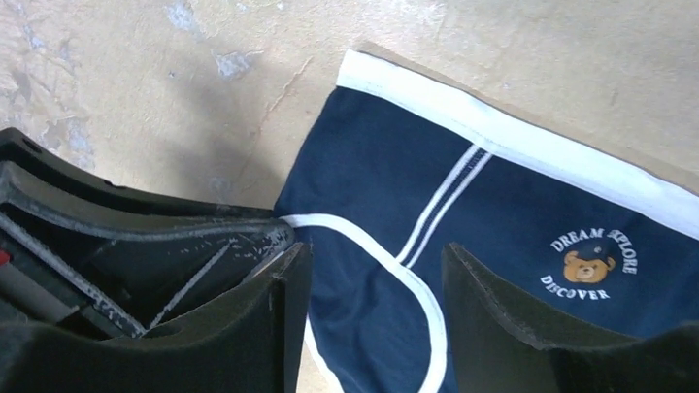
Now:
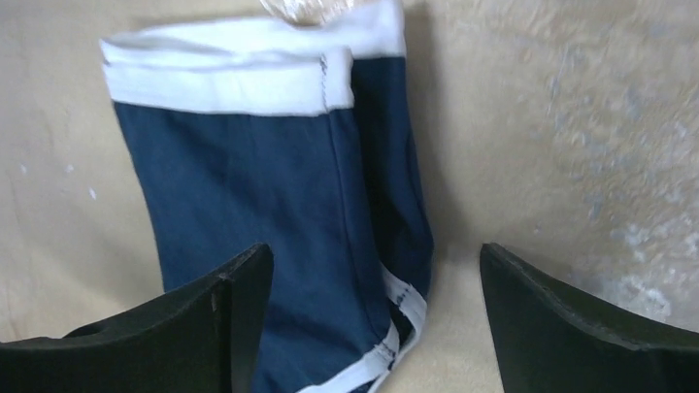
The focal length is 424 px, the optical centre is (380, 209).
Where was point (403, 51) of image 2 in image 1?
out of view
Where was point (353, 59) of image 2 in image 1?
out of view
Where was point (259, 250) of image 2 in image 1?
on the gripper
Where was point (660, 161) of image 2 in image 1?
out of view
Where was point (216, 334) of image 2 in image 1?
on the gripper
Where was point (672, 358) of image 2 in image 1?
on the gripper
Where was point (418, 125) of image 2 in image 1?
out of view
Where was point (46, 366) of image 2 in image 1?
on the gripper
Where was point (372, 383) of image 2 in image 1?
out of view
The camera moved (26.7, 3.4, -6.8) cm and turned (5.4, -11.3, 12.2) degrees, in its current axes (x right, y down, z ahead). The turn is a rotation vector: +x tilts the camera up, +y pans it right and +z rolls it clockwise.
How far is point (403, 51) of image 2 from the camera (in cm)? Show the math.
In image 1: out of view, so can't triangulate
Estimated depth ≈ 12.8 cm
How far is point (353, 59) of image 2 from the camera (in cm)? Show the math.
In image 1: out of view, so can't triangulate
Estimated depth ≈ 13.3 cm
